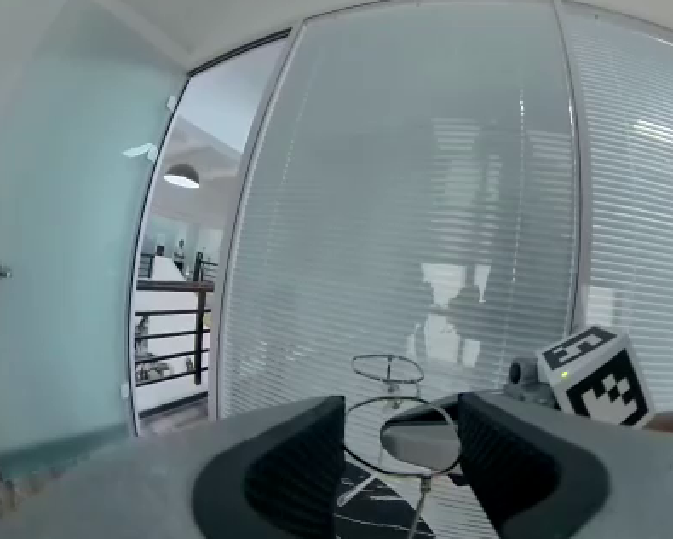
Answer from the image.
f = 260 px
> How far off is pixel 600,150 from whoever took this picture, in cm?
Estimated at 42.0 cm.
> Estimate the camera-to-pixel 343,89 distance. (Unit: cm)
Maybe 81.9 cm.
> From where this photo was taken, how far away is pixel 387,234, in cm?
Its depth is about 69.2 cm.
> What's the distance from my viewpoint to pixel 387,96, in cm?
About 73.5 cm from the camera.
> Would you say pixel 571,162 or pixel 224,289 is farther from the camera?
Pixel 224,289, by depth.
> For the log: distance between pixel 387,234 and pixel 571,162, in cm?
About 54.6 cm.
